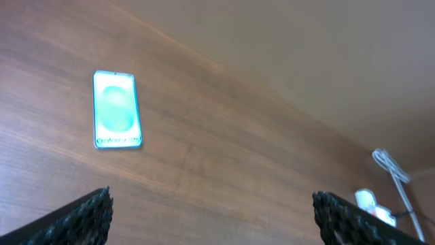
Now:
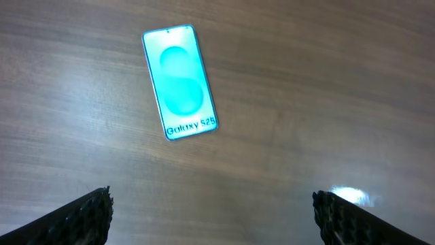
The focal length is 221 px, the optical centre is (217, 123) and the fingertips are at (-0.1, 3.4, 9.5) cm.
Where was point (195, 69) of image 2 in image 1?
[130, 104]
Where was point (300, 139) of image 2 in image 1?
[204, 168]
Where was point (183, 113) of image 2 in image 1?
[114, 130]
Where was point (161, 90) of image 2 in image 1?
[99, 111]
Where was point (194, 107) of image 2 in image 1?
[124, 128]
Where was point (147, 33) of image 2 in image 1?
[99, 71]
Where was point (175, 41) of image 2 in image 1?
[118, 83]
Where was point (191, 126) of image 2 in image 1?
[119, 141]
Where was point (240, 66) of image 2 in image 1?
[162, 111]
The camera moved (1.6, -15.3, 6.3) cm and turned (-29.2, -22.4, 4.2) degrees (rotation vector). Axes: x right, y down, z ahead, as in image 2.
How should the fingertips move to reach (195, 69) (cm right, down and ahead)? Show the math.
Match in image 1: (130, 104)
Lens distortion: small
With the camera's turn undone = (130, 104) rotated by (29.2, 22.4, -4.2) degrees = (209, -16)
Shift in y = -16 − 69 = -85 px
Pixels from centre = -16 − 123 = -139 px
Depth = (focal length × move down − pixels from centre × move ahead) ÷ shift = (221 × (-15.3) − (-139) × 6.3) ÷ (-85) = (-3381.3 − (-875.7)) ÷ (-85) = -2505.6 ÷ (-85) = 29.5 cm
Right of the camera = (x − centre x) × depth ÷ focal length = (195 − 217) × 29.5 ÷ 221 = -2.9 cm
Down from the camera = (y − centre y) × depth ÷ focal length = (69 − 123) × 29.5 ÷ 221 = -7.2 cm
Offset = (right, down, depth) − fingertips = (-2.9, -7.2, 29.5) − (-0.1, 3.4, 9.5) = (-2.8, -10.6, 20.0) cm
If I closed now, would that point be between the fingertips? no
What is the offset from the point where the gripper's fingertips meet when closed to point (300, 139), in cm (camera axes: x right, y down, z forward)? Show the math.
Match in image 1: (204, 168)
Lens distortion: small
With the camera's turn undone = (204, 168) rotated by (29.2, 22.4, -4.2) degrees = (295, 48)
Shift in y = 48 − 139 = -91 px
Pixels from centre = 48 − 123 = -75 px
Depth = (focal length × move down − pixels from centre × move ahead) ÷ shift = (221 × (-15.3) − (-75) × 6.3) ÷ (-91) = (-3381.3 − (-472.5)) ÷ (-91) = -2908.8 ÷ (-91) = 32.0 cm
Right of the camera = (x − centre x) × depth ÷ focal length = (300 − 217) × 32.0 ÷ 221 = 12.0 cm
Down from the camera = (y − centre y) × depth ÷ focal length = (139 − 123) × 32.0 ÷ 221 = 2.3 cm
Offset = (right, down, depth) − fingertips = (12.0, 2.3, 32.0) − (-0.1, 3.4, 9.5) = (12.1, -1.1, 22.5) cm
If I closed now, would that point be between the fingertips? no
